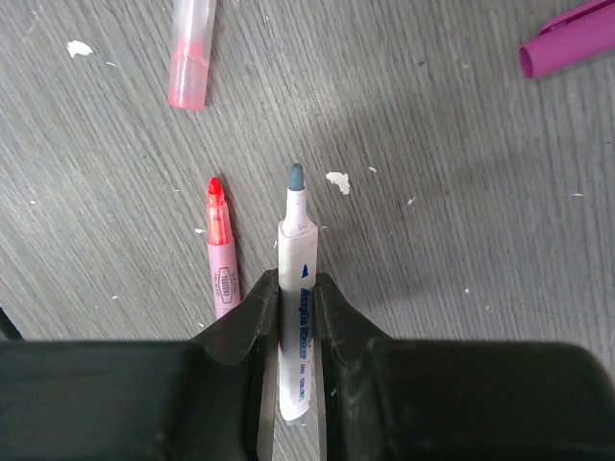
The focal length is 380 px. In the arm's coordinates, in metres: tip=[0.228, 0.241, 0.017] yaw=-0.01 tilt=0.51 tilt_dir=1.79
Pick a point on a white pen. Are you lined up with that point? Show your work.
White pen: pixel (298, 232)
Where the gripper would land: (296, 280)
Gap right in the image ≈ 0.004 m
Gap up in the image ≈ 0.029 m
Image right, in the arm's axes = (cos(yaw), sin(yaw)) = (cos(-0.01), sin(-0.01)) = (1.000, -0.010)
Image up, in the arm's axes = (-sin(yaw), cos(yaw)) = (0.010, 1.000)
Move = gap right * image right + gap up * image up = 0.004 * (1.000, -0.010) + 0.029 * (0.010, 1.000) = (0.004, 0.029) m
Goal = tip + move = (0.228, 0.241) + (0.004, 0.029) = (0.232, 0.270) m
Distance to move = sqrt(0.004^2 + 0.029^2) = 0.029 m
Lined up (within 0.02 m)? 0.029 >= 0.02, so no
